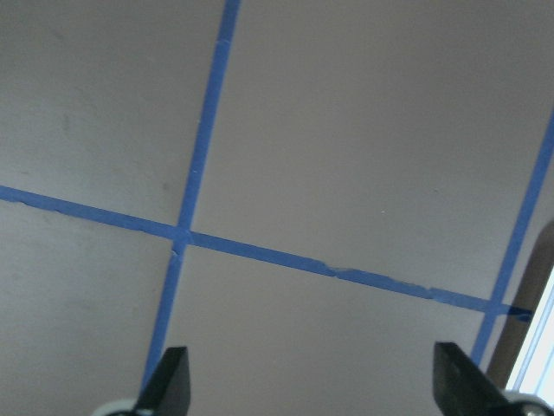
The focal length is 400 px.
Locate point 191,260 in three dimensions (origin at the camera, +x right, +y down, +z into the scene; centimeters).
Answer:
(-6.4, 3.8, 29.5)

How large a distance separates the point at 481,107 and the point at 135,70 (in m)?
0.238

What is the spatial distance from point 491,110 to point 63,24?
0.295 m

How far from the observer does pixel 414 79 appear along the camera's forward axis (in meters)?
0.274

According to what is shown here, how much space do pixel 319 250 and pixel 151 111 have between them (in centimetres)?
15.3

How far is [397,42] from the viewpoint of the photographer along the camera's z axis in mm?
270

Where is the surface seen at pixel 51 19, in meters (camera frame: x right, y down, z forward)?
(-0.151, -0.125, 0.266)

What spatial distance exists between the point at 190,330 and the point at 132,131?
0.497ft

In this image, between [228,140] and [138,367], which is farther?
[138,367]

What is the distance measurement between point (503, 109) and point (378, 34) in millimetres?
101

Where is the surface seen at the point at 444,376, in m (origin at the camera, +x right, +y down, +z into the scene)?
(0.056, 0.056, 0.135)

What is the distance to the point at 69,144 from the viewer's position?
28.0 cm

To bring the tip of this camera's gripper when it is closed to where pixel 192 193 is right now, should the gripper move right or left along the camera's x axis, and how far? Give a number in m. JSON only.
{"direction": "left", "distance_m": 0.073}

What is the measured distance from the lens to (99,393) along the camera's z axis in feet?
1.024

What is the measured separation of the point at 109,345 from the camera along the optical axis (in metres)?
0.305

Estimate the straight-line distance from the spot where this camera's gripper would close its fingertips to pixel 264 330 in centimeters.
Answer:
15.0

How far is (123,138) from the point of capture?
279 mm

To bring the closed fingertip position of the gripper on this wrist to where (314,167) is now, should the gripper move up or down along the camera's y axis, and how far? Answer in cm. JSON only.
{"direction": "up", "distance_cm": 8.6}

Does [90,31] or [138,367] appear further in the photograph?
[138,367]

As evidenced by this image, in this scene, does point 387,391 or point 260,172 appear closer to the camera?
point 260,172

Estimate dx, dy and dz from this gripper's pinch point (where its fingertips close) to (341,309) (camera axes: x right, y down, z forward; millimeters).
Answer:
(35, 19, 142)

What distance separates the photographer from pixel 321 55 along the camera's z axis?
27.1 cm

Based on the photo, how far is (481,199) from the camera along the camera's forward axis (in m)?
0.289

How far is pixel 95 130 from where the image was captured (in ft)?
0.913

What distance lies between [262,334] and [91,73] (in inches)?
8.73
